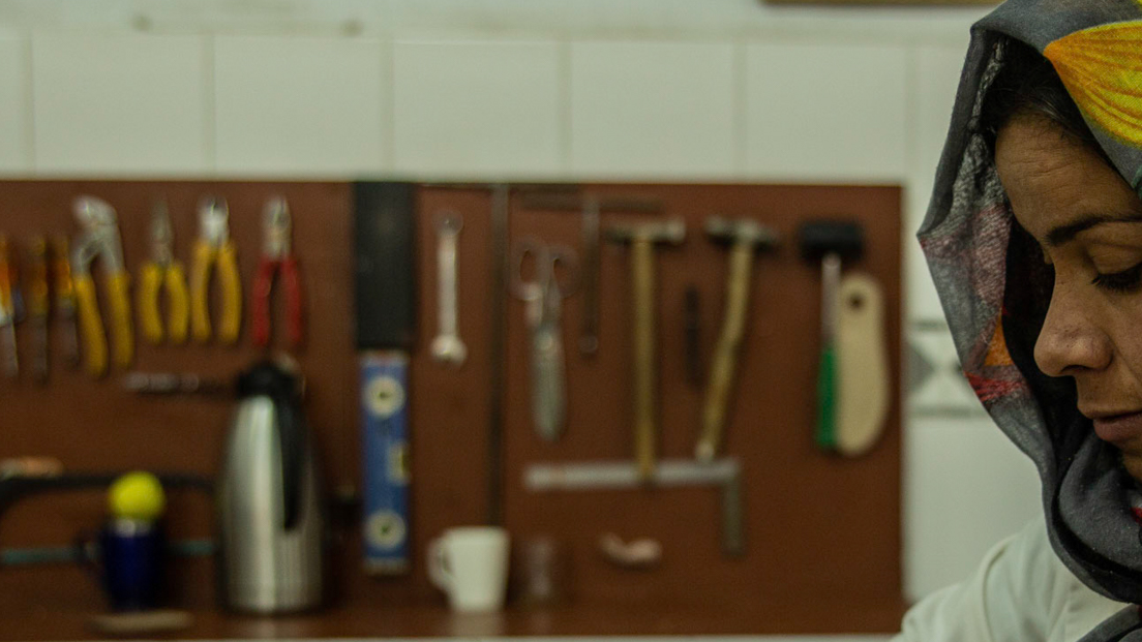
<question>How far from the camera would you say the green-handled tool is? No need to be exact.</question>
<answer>About 7 ft.</answer>
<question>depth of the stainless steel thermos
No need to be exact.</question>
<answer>About 7 ft.</answer>
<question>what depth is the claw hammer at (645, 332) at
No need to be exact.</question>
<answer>About 7 ft.</answer>
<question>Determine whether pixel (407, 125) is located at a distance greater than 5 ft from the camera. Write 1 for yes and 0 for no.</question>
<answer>1</answer>
